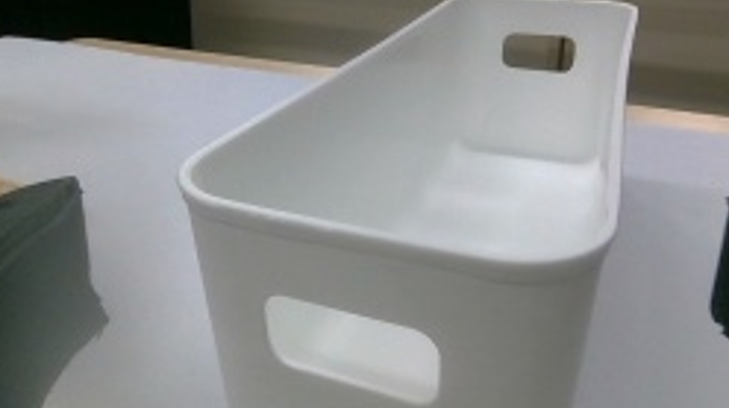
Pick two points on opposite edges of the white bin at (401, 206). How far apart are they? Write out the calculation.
True size ≈ 8.6 cm
Edge pixels: (196, 226), (596, 265)
Size in the image = sqrt((596 - 196)^2 + (265 - 226)^2) = 402 px
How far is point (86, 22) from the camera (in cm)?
163.5
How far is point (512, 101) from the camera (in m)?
0.379
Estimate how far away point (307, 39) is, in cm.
178.5
